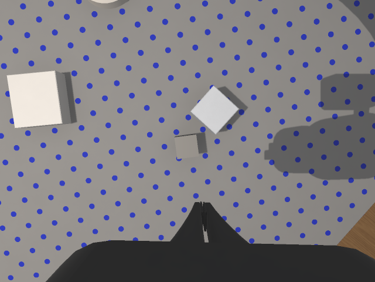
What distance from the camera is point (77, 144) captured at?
0.38 meters

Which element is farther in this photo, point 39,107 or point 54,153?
point 54,153

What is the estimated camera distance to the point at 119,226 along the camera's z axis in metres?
0.39

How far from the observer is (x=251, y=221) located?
15.59 inches

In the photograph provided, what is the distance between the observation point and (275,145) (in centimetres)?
38.7

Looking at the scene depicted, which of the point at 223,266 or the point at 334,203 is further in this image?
the point at 334,203

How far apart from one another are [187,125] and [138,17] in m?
0.19

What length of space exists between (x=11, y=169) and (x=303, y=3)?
54.0cm

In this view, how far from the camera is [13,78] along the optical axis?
1.131ft

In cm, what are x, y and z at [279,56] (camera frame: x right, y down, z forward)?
(14.7, -13.5, 37.6)

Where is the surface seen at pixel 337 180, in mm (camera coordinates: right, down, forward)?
(251, 65, 392)

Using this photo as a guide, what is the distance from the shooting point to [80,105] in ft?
1.24

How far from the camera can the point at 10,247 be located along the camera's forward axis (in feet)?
1.29

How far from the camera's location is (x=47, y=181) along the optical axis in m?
0.39

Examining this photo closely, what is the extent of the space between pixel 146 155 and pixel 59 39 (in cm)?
22.7

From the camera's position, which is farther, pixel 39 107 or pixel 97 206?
pixel 97 206

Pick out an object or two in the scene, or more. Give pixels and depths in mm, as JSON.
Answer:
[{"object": "cube", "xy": [186, 146], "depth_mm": 352}, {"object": "box", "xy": [38, 99], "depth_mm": 348}]

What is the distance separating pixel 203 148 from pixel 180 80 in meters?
0.12
